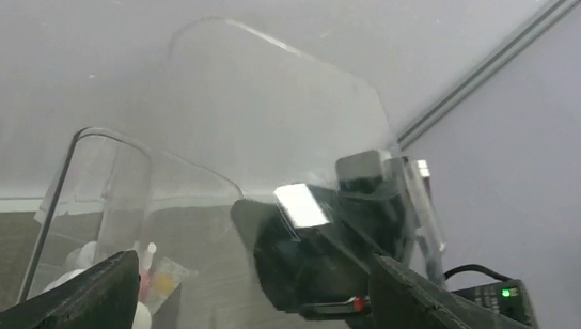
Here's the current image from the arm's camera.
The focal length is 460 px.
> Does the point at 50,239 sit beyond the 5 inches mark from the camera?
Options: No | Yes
Yes
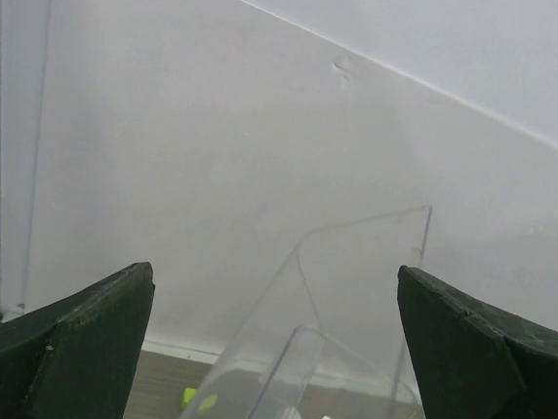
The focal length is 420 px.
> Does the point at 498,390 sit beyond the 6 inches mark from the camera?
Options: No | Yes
No
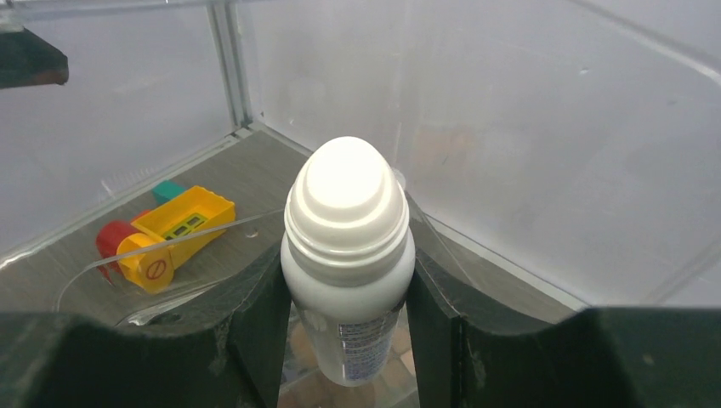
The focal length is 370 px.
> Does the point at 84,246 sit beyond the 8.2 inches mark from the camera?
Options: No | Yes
Yes
